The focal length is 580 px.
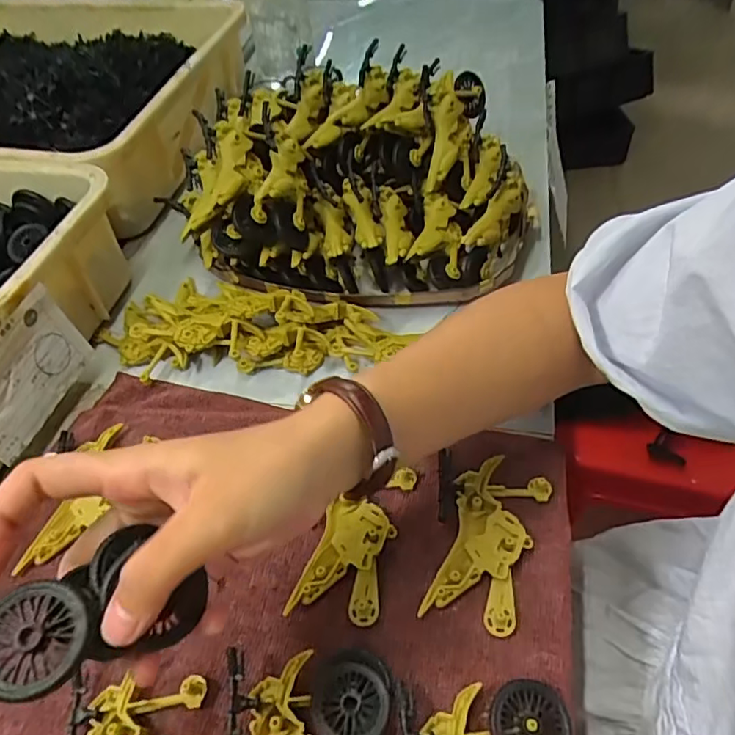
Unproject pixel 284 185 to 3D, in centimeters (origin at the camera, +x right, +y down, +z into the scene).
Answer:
(-6.2, -13.6, 43.4)

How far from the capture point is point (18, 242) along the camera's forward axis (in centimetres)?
47.1

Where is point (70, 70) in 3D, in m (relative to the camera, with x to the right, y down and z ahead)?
(-0.318, -0.318, 0.619)

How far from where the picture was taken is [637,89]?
64.71 inches

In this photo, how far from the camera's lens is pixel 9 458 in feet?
1.246

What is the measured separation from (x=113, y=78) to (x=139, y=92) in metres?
0.036

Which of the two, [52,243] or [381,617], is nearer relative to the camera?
[381,617]

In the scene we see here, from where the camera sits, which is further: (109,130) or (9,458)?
(109,130)

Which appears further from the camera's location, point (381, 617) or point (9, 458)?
point (9, 458)

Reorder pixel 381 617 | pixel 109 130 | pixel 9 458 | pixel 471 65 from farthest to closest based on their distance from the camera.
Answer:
1. pixel 471 65
2. pixel 109 130
3. pixel 9 458
4. pixel 381 617

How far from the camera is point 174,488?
0.723 feet

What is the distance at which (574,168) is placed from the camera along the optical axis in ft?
5.898

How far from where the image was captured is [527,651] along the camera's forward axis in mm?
303

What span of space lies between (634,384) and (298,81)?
0.381 m

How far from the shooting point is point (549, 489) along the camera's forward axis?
35.5 cm

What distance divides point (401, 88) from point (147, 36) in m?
0.365

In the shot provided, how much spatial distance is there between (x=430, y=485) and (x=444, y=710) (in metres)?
0.121

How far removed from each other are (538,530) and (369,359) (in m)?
0.171

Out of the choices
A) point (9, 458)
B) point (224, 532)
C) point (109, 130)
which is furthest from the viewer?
point (109, 130)

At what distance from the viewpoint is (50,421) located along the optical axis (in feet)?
1.383

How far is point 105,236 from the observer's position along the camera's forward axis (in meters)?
0.473

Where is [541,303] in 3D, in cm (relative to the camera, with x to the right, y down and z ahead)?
(9.8, -3.6, 33.0)

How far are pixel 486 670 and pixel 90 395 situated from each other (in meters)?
0.332
